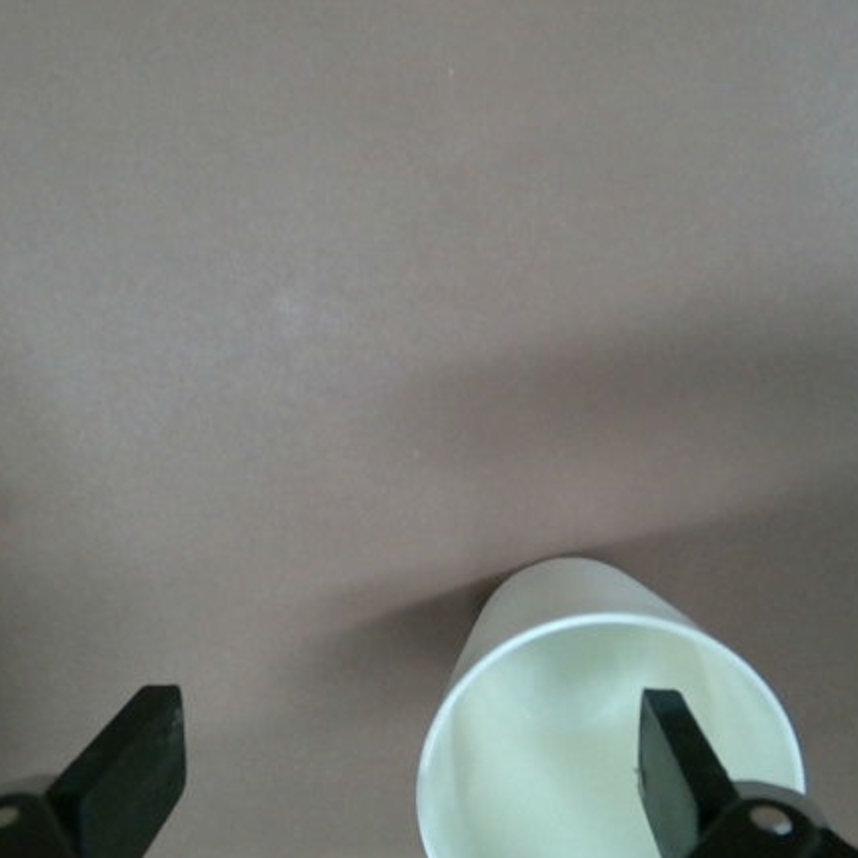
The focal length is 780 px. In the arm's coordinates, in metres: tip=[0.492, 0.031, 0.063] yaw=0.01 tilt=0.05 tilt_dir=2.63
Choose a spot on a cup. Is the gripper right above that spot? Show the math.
Cup: at (531, 819)
Where the gripper would land: (436, 628)
Error right in the image: about 0.026 m
Error up in the image: about -0.034 m
Image right, in the arm's axes = (cos(yaw), sin(yaw)) = (cos(0.01), sin(0.01)) = (1.000, 0.010)
Image up, in the arm's axes = (-sin(yaw), cos(yaw)) = (-0.010, 1.000)
Move = error right * image right + error up * image up = 0.026 * (1.000, 0.010) + (-0.034) * (-0.010, 1.000) = (0.026, -0.034) m
New position = tip + move = (0.492, 0.031) + (0.026, -0.034) = (0.518, -0.003) m
Distance to move = sqrt(0.026^2 + (-0.034)^2) = 0.043 m
Lined up (within 0.02 m)? 0.043 >= 0.02, so no
